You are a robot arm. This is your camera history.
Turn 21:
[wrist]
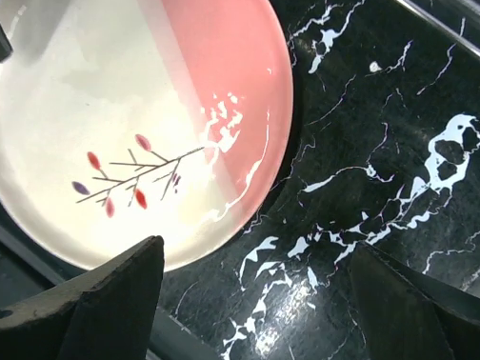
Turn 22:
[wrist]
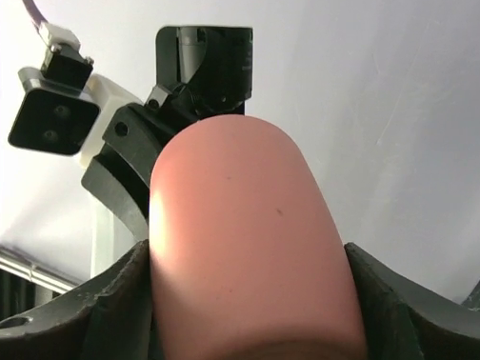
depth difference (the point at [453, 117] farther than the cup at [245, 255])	42 cm.
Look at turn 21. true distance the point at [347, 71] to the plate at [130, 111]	13 cm.
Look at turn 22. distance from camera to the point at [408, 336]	7 cm.
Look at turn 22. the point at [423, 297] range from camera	8 cm.
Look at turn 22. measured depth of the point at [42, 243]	86 cm.
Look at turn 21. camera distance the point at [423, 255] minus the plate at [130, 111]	-3 cm.
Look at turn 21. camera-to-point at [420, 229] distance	20 cm.
